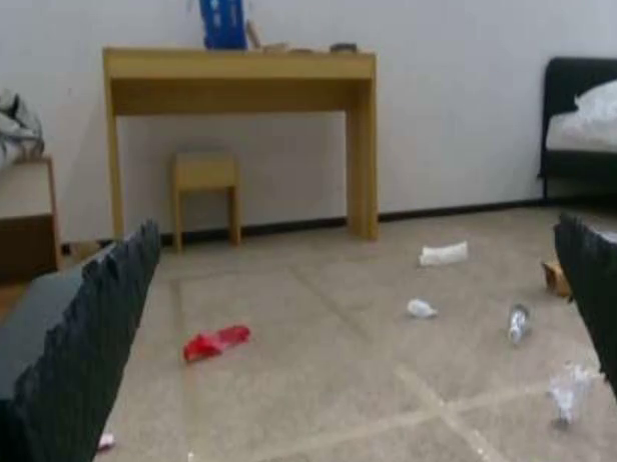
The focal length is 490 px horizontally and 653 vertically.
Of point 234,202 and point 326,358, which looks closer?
point 326,358

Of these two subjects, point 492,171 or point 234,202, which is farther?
point 492,171

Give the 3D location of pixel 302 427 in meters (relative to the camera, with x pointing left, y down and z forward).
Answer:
(0.010, 0.327, 1.073)

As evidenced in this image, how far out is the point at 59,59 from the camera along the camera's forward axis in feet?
8.57

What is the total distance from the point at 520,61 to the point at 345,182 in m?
1.45

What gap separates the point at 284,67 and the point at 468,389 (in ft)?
5.50

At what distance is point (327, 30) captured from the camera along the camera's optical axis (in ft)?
9.81

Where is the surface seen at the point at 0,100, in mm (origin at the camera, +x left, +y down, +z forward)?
(1100, -350, 1775)

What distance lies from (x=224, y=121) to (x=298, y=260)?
2.897 feet

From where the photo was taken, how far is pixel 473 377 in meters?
1.25

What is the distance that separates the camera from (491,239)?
2.65 meters

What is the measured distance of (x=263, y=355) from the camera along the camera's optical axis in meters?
1.43

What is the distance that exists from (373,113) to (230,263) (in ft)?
3.20

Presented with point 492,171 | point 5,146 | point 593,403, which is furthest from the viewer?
point 492,171

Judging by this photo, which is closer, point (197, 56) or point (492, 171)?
point (197, 56)

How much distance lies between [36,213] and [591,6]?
12.228 feet

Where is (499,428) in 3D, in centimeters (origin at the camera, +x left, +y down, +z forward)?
(-41.3, 32.1, 103.4)

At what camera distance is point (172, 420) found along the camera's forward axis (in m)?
1.12

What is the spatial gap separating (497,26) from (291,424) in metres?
2.95

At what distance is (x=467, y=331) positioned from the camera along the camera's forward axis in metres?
1.52

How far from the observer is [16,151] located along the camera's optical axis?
1.75 m

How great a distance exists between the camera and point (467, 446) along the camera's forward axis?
98.1 cm

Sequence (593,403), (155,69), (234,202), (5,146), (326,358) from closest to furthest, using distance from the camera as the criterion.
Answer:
(593,403) → (326,358) → (5,146) → (155,69) → (234,202)
